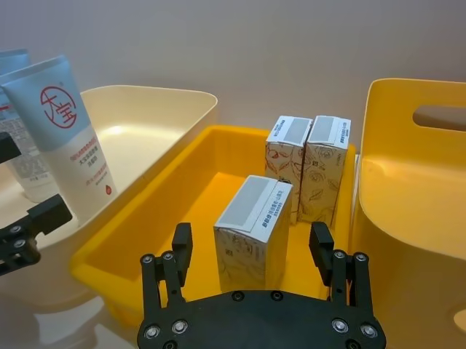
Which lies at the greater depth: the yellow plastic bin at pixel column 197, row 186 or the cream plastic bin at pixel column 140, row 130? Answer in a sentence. Looking at the yellow plastic bin at pixel column 197, row 186 and the cream plastic bin at pixel column 140, row 130, the one further back is the cream plastic bin.
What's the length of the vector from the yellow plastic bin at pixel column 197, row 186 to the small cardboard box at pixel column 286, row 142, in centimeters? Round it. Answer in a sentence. The Euclidean distance from the yellow plastic bin at pixel column 197, row 186 to the small cardboard box at pixel column 286, row 142 measures 13 cm.
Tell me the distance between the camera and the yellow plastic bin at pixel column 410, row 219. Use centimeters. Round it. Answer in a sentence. The yellow plastic bin at pixel column 410, row 219 lies at roughly 32 cm from the camera.
